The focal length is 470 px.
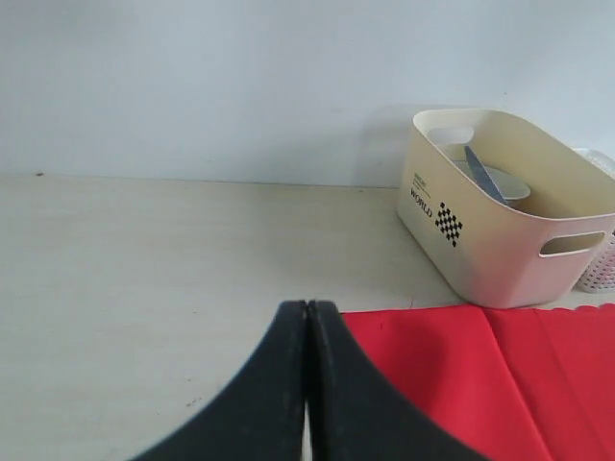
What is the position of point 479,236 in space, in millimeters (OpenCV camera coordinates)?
(180, 28, 494)

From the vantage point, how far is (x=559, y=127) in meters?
0.70

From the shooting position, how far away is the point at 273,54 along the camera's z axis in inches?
23.32

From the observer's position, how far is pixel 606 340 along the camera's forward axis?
20.35 inches

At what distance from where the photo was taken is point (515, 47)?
0.62m

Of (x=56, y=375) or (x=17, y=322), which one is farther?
(x=17, y=322)

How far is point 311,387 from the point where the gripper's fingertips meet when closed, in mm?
21

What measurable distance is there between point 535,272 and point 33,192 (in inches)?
24.43

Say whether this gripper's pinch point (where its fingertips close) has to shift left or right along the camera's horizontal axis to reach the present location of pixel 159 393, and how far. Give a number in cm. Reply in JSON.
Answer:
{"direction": "left", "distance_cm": 12.9}

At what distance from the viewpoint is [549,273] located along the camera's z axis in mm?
503

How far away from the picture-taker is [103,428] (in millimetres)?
389

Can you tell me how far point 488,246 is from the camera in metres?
0.49

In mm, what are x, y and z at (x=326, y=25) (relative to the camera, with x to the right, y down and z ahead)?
(25, -223, 577)

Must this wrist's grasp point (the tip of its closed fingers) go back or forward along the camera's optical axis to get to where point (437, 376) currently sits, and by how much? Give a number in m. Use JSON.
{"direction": "forward", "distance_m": 0.319}

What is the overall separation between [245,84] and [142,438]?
418 millimetres

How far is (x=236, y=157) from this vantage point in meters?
0.68

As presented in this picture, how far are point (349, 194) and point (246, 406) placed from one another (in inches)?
25.20

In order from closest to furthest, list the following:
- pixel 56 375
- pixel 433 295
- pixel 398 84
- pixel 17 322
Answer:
pixel 56 375, pixel 17 322, pixel 433 295, pixel 398 84

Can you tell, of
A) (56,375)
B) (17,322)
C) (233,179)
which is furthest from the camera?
(233,179)

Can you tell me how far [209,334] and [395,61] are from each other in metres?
0.41

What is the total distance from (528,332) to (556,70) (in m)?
0.36

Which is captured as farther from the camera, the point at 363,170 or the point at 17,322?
the point at 363,170

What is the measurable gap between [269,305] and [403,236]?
0.22m

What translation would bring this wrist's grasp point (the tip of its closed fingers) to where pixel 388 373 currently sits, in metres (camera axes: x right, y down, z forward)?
(0.077, 0.123, 0.330)

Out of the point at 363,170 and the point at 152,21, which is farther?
the point at 363,170

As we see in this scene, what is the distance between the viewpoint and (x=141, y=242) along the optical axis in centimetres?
57.4

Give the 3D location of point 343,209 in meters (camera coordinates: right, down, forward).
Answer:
(0.054, 0.001, 0.672)
